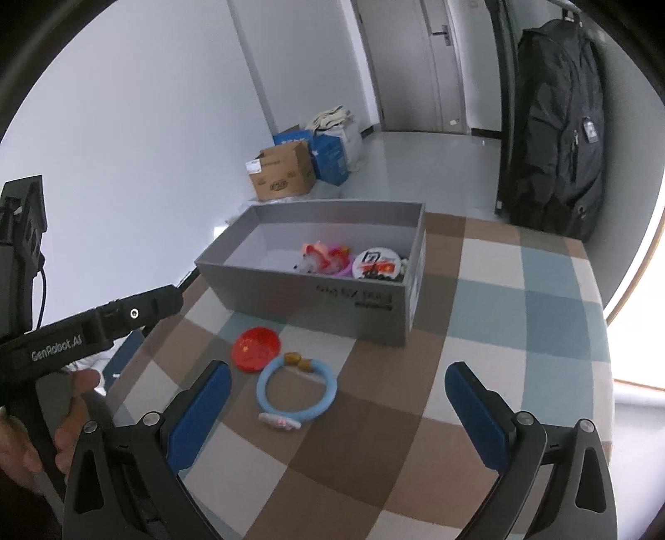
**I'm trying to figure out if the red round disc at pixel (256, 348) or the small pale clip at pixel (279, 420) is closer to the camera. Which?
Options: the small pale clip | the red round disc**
the small pale clip

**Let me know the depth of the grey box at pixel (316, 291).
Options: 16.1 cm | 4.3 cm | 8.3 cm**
16.1 cm

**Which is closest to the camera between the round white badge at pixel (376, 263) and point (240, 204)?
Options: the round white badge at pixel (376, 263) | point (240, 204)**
the round white badge at pixel (376, 263)

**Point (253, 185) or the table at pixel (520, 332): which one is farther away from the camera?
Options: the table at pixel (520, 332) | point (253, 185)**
point (253, 185)

